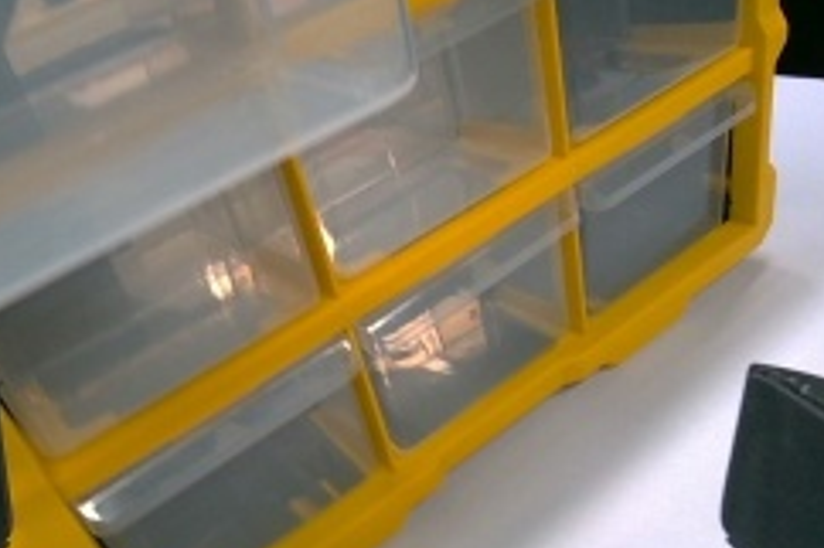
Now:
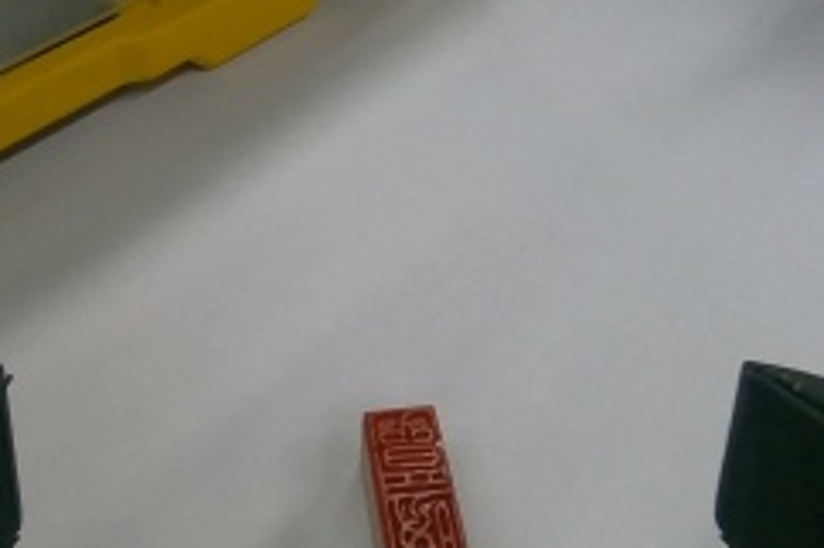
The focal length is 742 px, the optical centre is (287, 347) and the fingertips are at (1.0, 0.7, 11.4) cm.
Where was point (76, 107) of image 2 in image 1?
[535, 403]
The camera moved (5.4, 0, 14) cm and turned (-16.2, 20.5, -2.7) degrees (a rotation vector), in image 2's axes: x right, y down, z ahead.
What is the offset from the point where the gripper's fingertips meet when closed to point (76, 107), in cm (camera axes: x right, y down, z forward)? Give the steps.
Match in image 1: (535, 403)
Lens distortion: small
Corrected for the turn = (535, 403) rotated by (16.2, -20.5, 2.7) degrees = (263, 196)
Shift in x = 263 - 76 = 187 px
Pixels from centre = 263 - 287 = -24 px
Depth = (focal length * move right - pixels from centre * move ahead) / shift = (742 * 5.4 - (-24) * 14) / 187 = (4006.8 - (-336)) / 187 = 4342.8 / 187 = 23.2 cm
Right of the camera = (x - centre x) * depth / focal length = (76 - 287) * 23.2 / 742 = -6.6 cm
Down from the camera = (y - centre y) * depth / focal length = (107 - 347) * 23.2 / 742 = -7.5 cm
Offset = (right, down, depth) - fingertips = (-6.6, -7.5, 23.2) - (1.0, 0.7, 11.4) = (-7.6, -8.2, 11.8) cm
Would closing now pinch that exact spot? no
